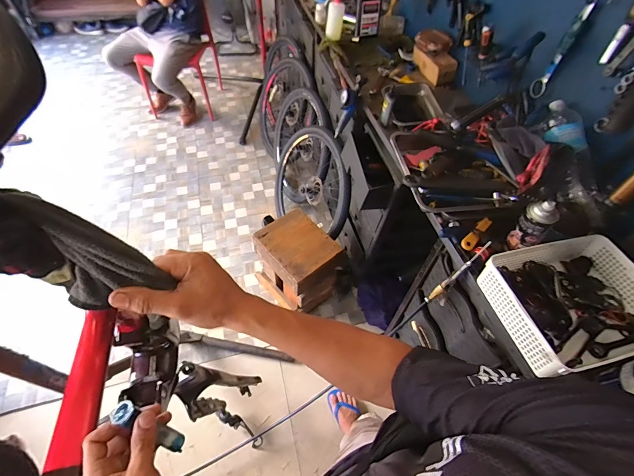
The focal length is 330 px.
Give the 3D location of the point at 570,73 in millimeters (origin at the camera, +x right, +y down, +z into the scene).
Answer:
(676, -439, 844)

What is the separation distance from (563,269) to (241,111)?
2440 millimetres

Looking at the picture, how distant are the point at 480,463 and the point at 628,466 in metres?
0.085

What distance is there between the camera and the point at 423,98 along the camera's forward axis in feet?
3.926

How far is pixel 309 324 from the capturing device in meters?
0.404

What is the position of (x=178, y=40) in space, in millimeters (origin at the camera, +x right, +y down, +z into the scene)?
(-894, -1274, 2076)

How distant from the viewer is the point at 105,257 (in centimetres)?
32.0

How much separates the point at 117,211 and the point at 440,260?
1.873 metres

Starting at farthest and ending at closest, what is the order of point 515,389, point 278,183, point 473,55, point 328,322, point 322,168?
point 278,183
point 322,168
point 473,55
point 328,322
point 515,389

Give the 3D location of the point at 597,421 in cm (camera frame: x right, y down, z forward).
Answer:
(18.1, 11.9, 21.2)

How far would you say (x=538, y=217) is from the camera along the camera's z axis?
2.284ft

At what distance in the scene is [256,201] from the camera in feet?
6.639

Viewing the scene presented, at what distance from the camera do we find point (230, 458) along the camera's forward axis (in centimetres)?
126.3

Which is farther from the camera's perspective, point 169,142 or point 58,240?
point 169,142

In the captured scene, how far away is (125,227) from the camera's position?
1.908m

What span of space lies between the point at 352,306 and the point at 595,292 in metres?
1.039

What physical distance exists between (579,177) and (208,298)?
950mm

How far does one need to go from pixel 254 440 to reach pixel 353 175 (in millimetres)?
1090

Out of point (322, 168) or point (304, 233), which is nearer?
point (304, 233)

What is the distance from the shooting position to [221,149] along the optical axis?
2.312m

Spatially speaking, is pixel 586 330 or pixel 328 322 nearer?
pixel 328 322

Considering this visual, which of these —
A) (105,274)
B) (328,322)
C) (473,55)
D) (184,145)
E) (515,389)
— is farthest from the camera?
(184,145)

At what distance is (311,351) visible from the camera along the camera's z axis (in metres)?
0.400
